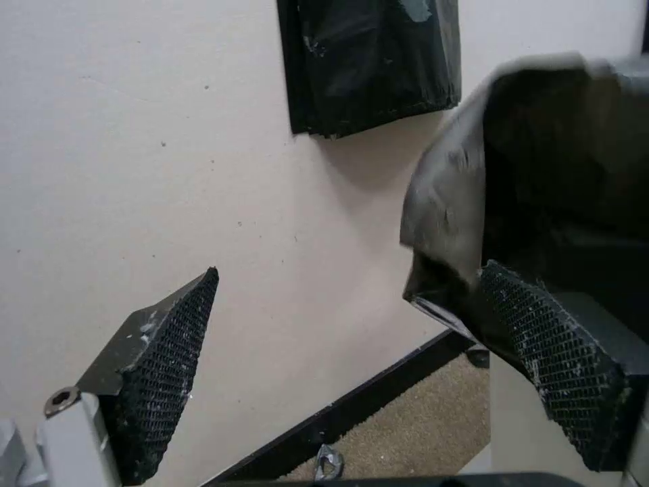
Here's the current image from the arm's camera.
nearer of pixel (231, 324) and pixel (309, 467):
pixel (231, 324)
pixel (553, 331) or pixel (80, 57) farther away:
pixel (80, 57)
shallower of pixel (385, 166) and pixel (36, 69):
pixel (36, 69)
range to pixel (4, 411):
37 centimeters
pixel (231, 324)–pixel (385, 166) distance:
31 centimeters
